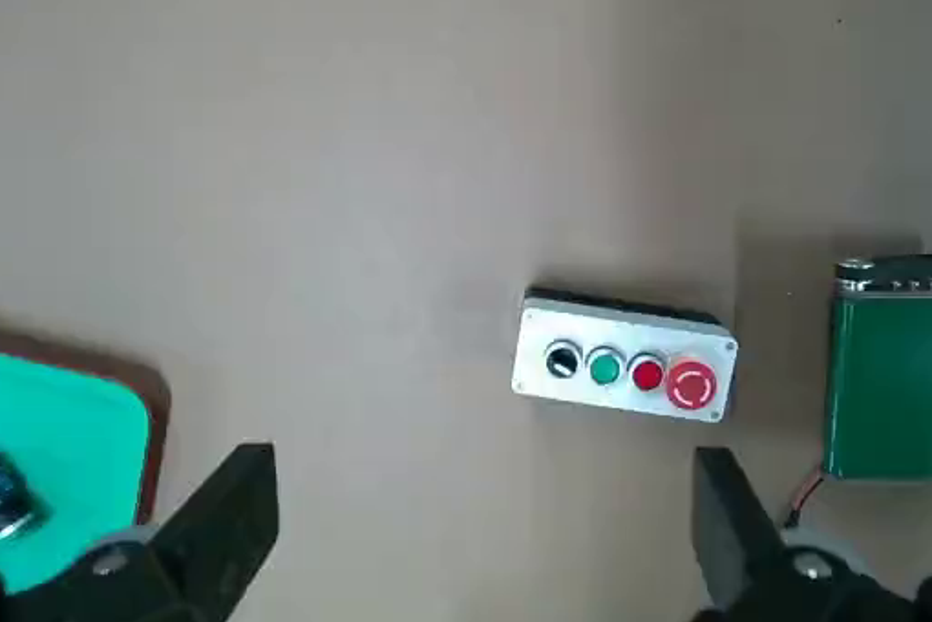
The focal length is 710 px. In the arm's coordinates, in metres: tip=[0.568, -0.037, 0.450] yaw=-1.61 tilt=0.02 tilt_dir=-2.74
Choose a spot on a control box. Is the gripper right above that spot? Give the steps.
Control box: at (587, 350)
Going straight down, the gripper lands at: (522, 210)
Offset right in the image ≈ 0.051 m
Offset up in the image ≈ -0.101 m
Image right, in the arm's axes = (cos(yaw), sin(yaw)) = (cos(-1.61), sin(-1.61)) = (-0.039, -0.999)
Image up, in the arm's axes = (-sin(yaw), cos(yaw)) = (0.999, -0.039)
Move = offset right × image right + offset up × image up = 0.051 × (-0.039, -0.999) + (-0.101) × (0.999, -0.039) = (-0.103, -0.047) m
Target = tip + move = (0.568, -0.037) + (-0.103, -0.047) = (0.465, -0.084) m
Distance to move = √((-0.103)² + (-0.047)²) = 0.113 m
Lined up (within 0.02 m)? 0.113 ≥ 0.02, so no
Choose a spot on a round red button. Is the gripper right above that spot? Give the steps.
Round red button: at (693, 381)
Going straight down, the gripper lands at: (522, 210)
Offset right in the image ≈ 0.131 m
Offset up in the image ≈ -0.120 m
Image right, in the arm's axes = (cos(yaw), sin(yaw)) = (cos(-1.61), sin(-1.61)) = (-0.039, -0.999)
Image up, in the arm's axes = (-sin(yaw), cos(yaw)) = (0.999, -0.039)
Move = offset right × image right + offset up × image up = 0.131 × (-0.039, -0.999) + (-0.120) × (0.999, -0.039) = (-0.125, -0.126) m
Target = tip + move = (0.568, -0.037) + (-0.125, -0.126) = (0.443, -0.163) m
Distance to move = √((-0.125)² + (-0.126)²) = 0.177 m
Lined up (within 0.02 m)? 0.177 ≥ 0.02, so no
